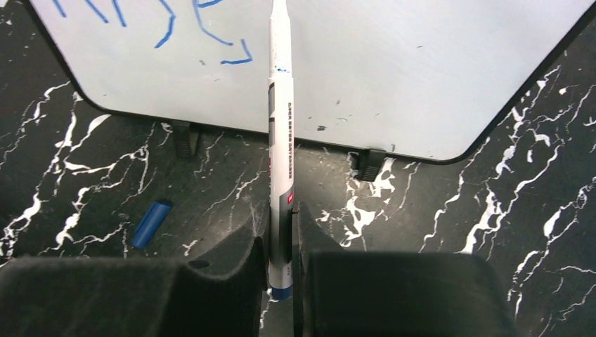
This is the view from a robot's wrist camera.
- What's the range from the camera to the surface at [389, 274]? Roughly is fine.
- 0.03 metres
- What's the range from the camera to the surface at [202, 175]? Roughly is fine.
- 0.26 metres
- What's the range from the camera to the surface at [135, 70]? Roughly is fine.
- 0.20 metres
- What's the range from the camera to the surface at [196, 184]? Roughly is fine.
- 0.26 metres
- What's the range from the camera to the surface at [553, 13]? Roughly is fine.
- 0.15 metres
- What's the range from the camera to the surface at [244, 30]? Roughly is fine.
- 0.17 metres
